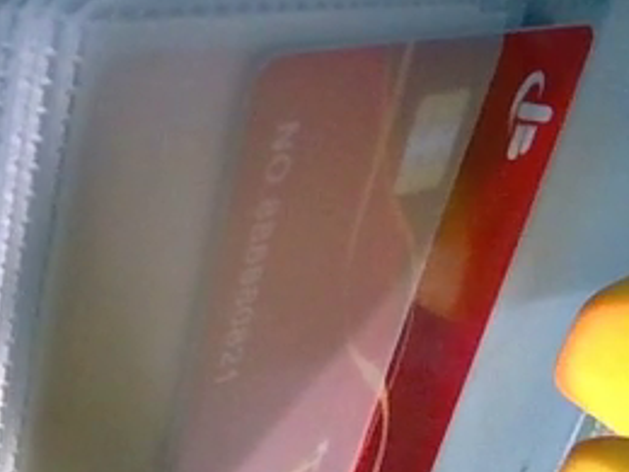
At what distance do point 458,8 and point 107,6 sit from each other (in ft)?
0.131

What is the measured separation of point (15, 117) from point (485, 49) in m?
0.051

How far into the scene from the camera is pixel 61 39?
0.198 ft

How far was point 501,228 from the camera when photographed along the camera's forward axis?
11.6 centimetres

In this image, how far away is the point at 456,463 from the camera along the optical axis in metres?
0.154

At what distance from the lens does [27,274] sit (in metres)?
0.068

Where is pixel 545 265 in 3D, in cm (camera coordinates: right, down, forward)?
(3.2, 0.4, 14.0)

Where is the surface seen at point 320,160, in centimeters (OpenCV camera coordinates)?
(0.0, -0.7, 8.4)

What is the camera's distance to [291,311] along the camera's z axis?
9.2 cm

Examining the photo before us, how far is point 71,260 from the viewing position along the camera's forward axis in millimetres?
69

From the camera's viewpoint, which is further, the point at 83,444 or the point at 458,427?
the point at 458,427

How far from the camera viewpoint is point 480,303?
0.122 metres

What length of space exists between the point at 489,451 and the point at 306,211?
0.089 metres

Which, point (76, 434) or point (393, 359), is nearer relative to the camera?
point (76, 434)

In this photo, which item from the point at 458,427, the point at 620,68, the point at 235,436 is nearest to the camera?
the point at 235,436

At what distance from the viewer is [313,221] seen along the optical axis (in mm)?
88

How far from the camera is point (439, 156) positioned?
0.098 metres

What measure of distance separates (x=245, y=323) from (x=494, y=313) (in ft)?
0.187

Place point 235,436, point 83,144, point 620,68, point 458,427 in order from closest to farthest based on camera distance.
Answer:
point 83,144 → point 235,436 → point 620,68 → point 458,427

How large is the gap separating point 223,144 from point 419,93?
0.024 meters

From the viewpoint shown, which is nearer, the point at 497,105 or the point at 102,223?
the point at 102,223

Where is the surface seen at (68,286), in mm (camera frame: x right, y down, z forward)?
(-19, 4, 70)
